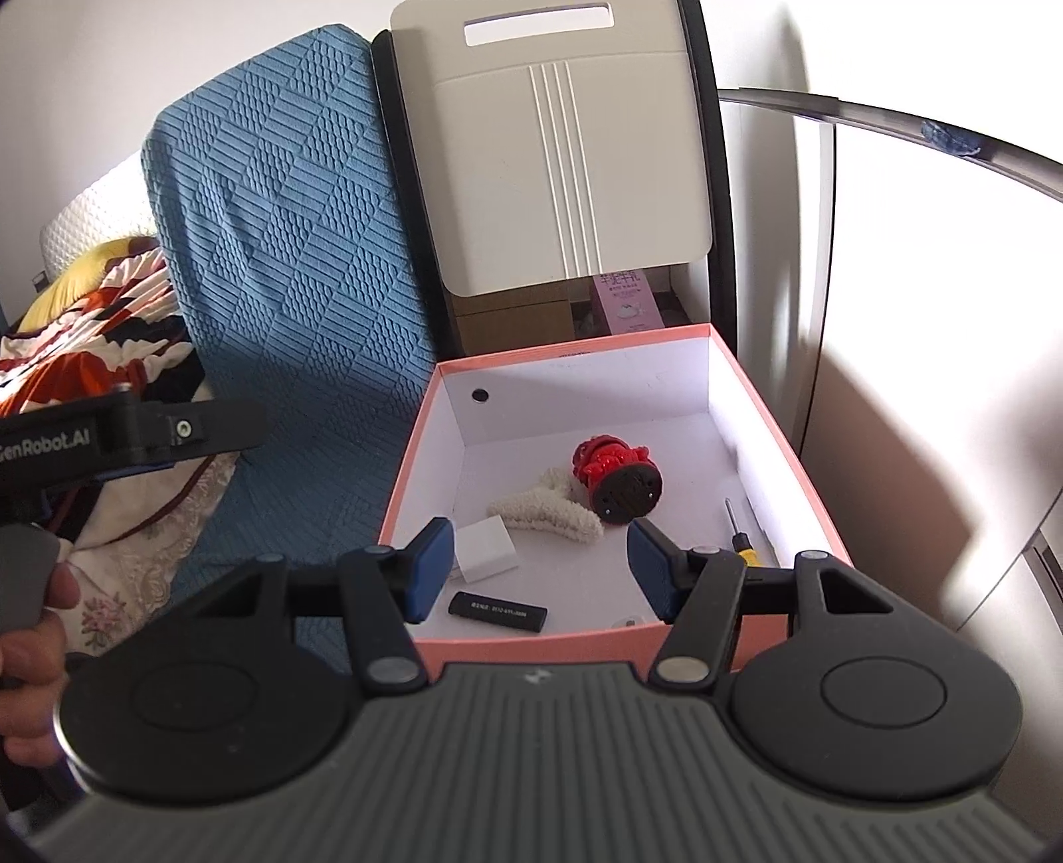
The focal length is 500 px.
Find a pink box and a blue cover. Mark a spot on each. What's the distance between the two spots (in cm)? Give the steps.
Pink box: at (625, 304), depth ≈ 138.4 cm
Blue cover: at (271, 187), depth ≈ 46.4 cm
Gap across the image ≈ 55.4 cm
Depth gap = 138.4 − 46.4 = 92.0 cm
Straight-line distance = √(gap across the image² + depth gap²) = √(55.4² + 92.0²) = 107.4 cm
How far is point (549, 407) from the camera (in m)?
0.566
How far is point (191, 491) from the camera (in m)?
0.534
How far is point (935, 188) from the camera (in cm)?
27.2
